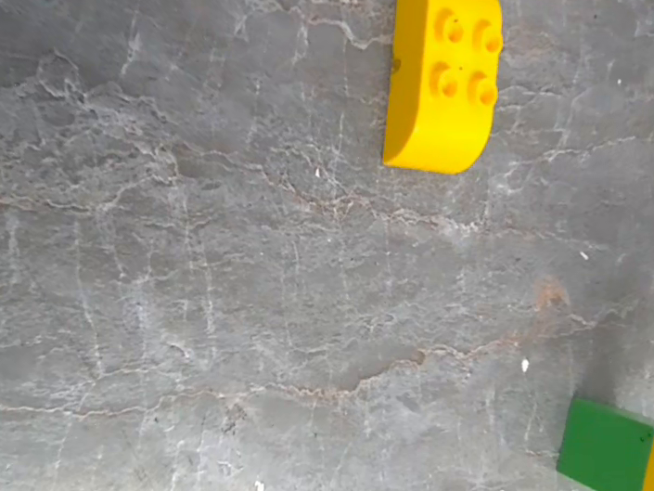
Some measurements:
As seen in the photo, which lies farther from the camera: the spot at pixel x=302, y=72 or the spot at pixel x=647, y=6? The spot at pixel x=647, y=6
For this image, determine the depth of the spot at pixel x=39, y=310. [inches] A rough figure will do. 7 inches
How far does the spot at pixel x=492, y=445 sit from the spot at pixel x=302, y=72? [inches] A rough figure will do. 6 inches
What is the depth value of the spot at pixel x=533, y=58? [inches] A rough figure will do. 10 inches
how far away is the spot at pixel x=492, y=445 from the camera in this shot
[inches] A rough figure will do. 10 inches
How far into the scene is the spot at pixel x=143, y=198, counting from the camera? [inches] A rough figure will do. 7 inches
how far between the spot at pixel x=533, y=58 and the spot at pixel x=143, y=198
[inches] A rough figure will do. 6 inches
